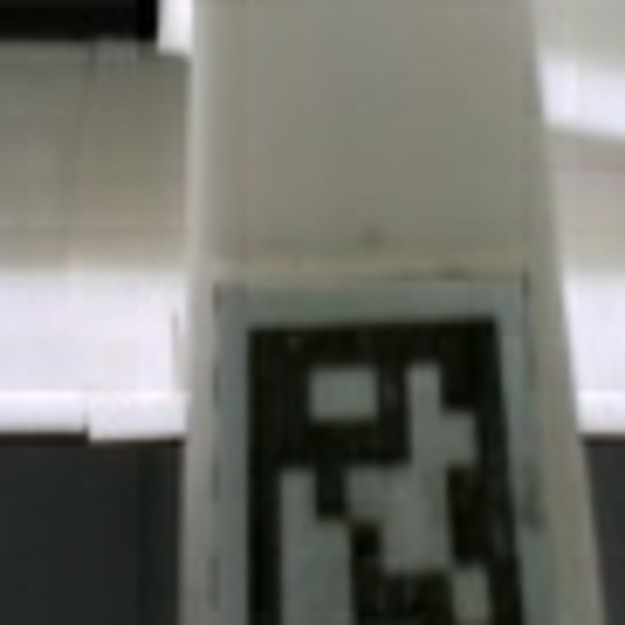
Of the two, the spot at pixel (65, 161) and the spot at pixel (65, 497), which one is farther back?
the spot at pixel (65, 497)
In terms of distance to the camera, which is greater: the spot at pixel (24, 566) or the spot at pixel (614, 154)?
the spot at pixel (24, 566)
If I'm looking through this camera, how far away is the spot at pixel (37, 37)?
0.176 meters
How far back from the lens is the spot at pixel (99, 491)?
0.224 meters
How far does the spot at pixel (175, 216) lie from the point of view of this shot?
0.164 meters
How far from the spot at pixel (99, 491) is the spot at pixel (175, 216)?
0.071 meters
